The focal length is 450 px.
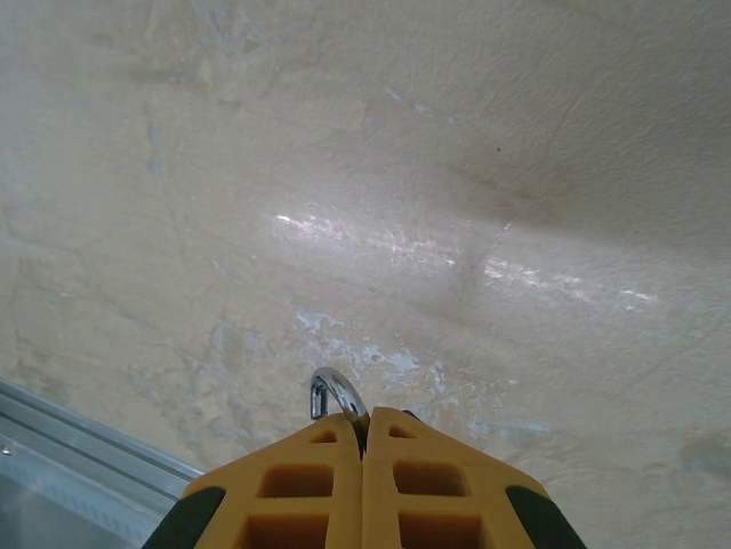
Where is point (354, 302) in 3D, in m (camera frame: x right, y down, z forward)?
(-0.003, 0.011, 0.160)

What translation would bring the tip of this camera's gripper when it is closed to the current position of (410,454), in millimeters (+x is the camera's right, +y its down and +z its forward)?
(7, -4, -21)

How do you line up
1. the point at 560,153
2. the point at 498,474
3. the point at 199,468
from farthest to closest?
the point at 199,468 → the point at 560,153 → the point at 498,474

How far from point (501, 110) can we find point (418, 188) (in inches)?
1.22

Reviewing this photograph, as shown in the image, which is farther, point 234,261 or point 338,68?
point 234,261

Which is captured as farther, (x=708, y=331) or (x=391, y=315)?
(x=391, y=315)

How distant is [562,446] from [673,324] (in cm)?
5.8

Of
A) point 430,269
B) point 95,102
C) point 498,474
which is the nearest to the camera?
point 498,474

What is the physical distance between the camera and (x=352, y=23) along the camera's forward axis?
119 millimetres

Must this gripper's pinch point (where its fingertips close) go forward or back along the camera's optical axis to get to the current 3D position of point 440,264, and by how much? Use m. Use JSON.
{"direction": "forward", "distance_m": 0.046}

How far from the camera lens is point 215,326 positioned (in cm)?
19.5

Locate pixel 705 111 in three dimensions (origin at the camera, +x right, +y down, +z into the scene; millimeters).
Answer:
(76, -35, 99)

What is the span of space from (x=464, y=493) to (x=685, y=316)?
0.090 m

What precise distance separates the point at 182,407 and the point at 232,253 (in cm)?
11.1

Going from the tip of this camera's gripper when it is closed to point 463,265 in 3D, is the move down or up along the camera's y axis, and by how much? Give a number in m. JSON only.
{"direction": "up", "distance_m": 0.036}

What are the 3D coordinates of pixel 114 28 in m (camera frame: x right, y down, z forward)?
(-0.082, -0.081, 0.148)

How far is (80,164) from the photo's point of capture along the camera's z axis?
183 mm

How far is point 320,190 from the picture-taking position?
145mm

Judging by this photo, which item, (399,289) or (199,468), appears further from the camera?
(199,468)

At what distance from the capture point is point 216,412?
0.736 feet

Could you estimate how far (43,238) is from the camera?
216 mm

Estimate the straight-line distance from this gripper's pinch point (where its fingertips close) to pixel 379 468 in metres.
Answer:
0.025

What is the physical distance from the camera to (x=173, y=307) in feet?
0.658

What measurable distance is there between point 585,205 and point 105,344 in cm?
23.6

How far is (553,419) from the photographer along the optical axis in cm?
14.9

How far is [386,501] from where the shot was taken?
0.061 metres

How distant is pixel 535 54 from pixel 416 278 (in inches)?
2.79
